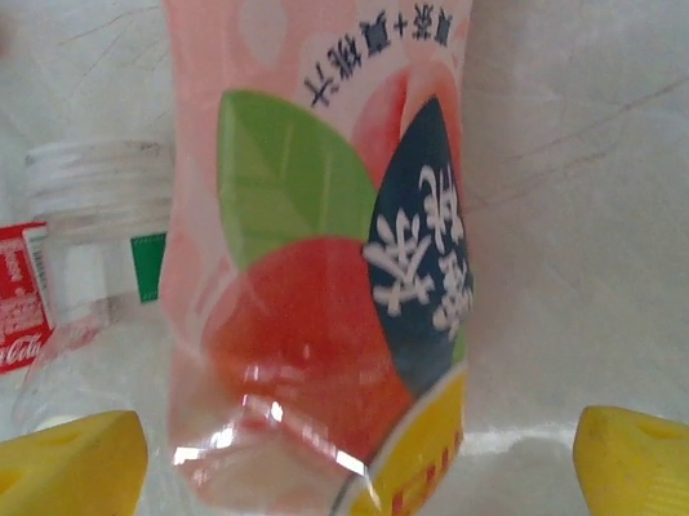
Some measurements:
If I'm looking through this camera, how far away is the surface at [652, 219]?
The depth is 11.1 centimeters.
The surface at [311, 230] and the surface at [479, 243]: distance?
Best guess: 6.7 centimeters.
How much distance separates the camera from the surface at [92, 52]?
It's 16.8 centimeters away.
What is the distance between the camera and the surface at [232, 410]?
Roughly 8.7 centimeters from the viewpoint.
